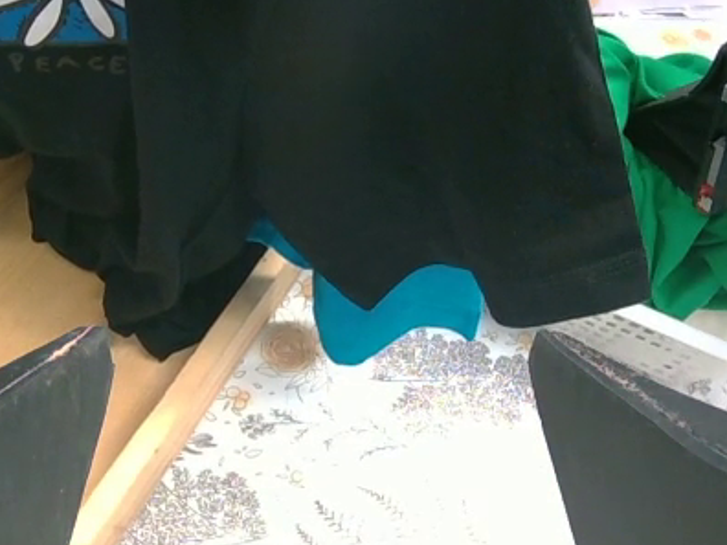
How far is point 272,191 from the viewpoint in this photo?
326 mm

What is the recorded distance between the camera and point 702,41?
81.6 cm

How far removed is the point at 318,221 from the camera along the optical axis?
0.33 m

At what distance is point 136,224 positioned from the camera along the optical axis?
40.2 cm

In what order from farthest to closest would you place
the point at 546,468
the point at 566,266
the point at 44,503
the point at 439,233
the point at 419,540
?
the point at 546,468
the point at 419,540
the point at 439,233
the point at 566,266
the point at 44,503

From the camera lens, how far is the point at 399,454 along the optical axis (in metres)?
0.48

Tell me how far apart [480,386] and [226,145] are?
0.29m

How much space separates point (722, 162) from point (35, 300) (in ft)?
1.46

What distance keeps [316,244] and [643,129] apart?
22.8 centimetres

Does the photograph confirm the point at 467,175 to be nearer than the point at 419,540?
Yes

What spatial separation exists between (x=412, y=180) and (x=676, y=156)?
220mm

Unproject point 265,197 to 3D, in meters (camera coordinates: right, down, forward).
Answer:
(-0.046, -0.035, 0.334)

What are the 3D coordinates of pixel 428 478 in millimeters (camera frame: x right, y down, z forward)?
(43, 135, 479)

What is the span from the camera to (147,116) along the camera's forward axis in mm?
276

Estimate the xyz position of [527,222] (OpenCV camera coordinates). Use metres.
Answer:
(0.057, -0.017, 0.255)

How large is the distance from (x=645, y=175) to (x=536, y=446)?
0.20 metres

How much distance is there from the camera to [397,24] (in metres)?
0.23

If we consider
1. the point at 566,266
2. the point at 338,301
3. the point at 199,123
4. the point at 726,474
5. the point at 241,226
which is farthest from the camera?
the point at 338,301

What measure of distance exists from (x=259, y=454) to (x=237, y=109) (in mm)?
261

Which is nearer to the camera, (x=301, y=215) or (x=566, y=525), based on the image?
(x=301, y=215)

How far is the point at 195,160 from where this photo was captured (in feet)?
1.00

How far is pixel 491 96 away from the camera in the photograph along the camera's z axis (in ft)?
0.78

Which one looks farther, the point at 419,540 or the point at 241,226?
the point at 419,540
